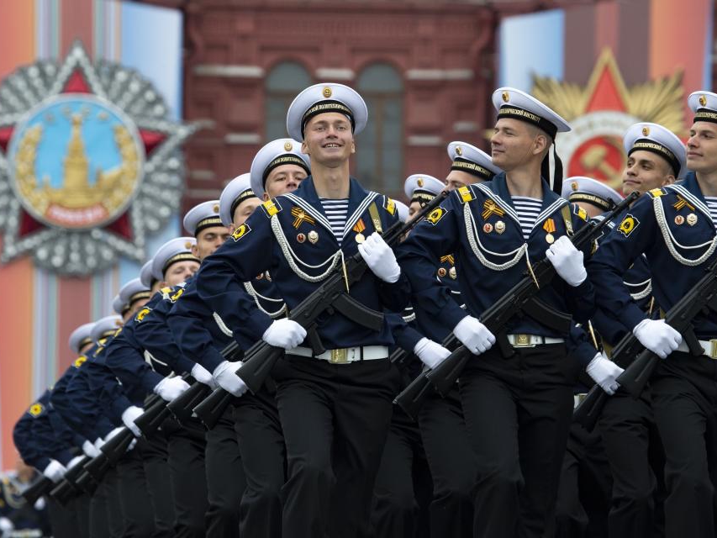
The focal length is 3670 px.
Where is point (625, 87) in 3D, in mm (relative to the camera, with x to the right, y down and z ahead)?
(3694, -2515, 50695)

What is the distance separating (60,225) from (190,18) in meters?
3.64

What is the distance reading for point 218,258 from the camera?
1676 cm

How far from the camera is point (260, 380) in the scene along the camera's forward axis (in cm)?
1625

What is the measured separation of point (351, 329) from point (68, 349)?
35.8 meters

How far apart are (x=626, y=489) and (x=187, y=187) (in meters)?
36.6

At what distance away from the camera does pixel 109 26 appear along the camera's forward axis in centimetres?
5187

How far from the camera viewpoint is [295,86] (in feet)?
176

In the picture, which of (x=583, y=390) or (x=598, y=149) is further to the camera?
(x=598, y=149)

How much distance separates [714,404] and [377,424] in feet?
4.91

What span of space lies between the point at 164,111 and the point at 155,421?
30.9m

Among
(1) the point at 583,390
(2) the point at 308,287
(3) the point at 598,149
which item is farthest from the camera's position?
(3) the point at 598,149

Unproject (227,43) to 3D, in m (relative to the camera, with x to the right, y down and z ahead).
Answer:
(-1.92, -3.31, 53.72)

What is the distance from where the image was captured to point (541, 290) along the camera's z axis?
16.5 metres

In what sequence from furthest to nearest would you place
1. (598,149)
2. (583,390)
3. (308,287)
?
(598,149) → (583,390) → (308,287)

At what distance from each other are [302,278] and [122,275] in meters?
36.1

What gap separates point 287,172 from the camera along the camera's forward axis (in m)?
20.0

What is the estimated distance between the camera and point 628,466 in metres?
17.6

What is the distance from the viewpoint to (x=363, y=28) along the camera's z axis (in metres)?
53.7

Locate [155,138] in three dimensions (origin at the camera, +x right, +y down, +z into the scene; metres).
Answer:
(-2.88, -1.85, 51.99)

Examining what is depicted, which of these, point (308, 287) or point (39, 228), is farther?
point (39, 228)

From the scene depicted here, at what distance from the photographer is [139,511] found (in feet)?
76.3
